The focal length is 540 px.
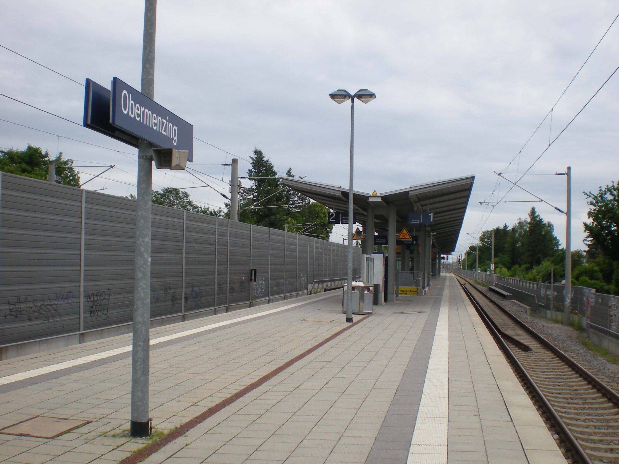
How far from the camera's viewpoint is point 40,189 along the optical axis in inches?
373

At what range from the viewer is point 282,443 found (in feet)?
17.0

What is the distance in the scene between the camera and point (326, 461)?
15.4 ft

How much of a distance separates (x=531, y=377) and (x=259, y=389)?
5633 millimetres

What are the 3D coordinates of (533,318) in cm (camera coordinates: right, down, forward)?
(1048, 404, 2506)

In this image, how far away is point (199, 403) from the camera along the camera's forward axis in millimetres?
6551

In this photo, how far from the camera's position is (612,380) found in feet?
34.4

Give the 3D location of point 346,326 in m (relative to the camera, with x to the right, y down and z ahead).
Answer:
(1.06, 2.65, 15.22)

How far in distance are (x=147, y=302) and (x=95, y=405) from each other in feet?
6.39

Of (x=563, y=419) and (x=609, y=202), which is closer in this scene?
(x=563, y=419)

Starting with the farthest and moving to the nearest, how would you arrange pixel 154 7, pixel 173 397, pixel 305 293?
1. pixel 305 293
2. pixel 173 397
3. pixel 154 7

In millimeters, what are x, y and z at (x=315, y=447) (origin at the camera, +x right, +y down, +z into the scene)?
(61, 2024, 5063)

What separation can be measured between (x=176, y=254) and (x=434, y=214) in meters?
23.6

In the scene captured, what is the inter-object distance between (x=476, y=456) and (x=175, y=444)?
277 cm

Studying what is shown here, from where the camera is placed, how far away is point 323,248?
3360cm

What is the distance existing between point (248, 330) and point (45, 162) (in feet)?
161

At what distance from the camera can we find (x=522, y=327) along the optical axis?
64.3 feet

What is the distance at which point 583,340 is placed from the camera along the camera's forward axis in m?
16.6

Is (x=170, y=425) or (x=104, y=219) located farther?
(x=104, y=219)

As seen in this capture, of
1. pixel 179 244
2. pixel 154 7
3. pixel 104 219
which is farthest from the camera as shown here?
pixel 179 244

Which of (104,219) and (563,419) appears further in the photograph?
(104,219)

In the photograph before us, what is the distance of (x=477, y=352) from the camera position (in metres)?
10.9

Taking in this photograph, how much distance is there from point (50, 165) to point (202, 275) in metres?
13.9
